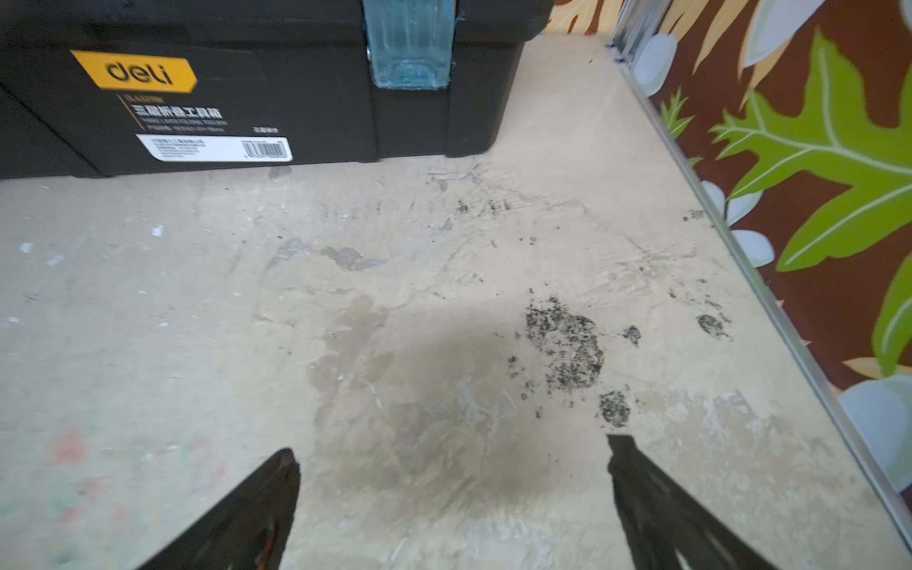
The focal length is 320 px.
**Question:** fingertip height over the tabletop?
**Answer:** 8.3 centimeters

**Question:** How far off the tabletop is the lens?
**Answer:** 19.0 centimeters

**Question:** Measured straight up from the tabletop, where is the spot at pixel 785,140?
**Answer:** 2.9 centimeters

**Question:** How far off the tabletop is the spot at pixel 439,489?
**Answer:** 0.0 centimeters

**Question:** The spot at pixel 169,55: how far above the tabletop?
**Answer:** 8.2 centimeters

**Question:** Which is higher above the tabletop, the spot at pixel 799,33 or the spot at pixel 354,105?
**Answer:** The spot at pixel 799,33

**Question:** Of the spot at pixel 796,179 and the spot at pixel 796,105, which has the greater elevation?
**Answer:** The spot at pixel 796,105

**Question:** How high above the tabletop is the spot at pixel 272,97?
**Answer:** 5.8 centimeters

